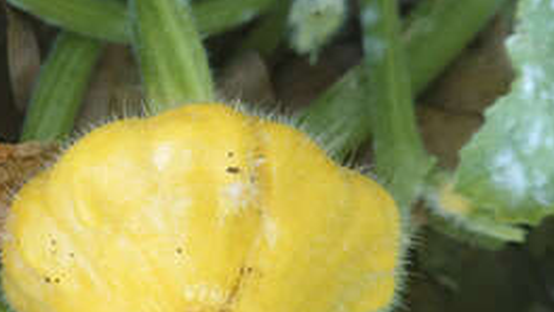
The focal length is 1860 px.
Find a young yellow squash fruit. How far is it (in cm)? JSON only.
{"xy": [196, 247], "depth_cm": 21.0}
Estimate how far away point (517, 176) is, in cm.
23.4
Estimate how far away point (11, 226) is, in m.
0.23
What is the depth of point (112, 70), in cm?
26.8
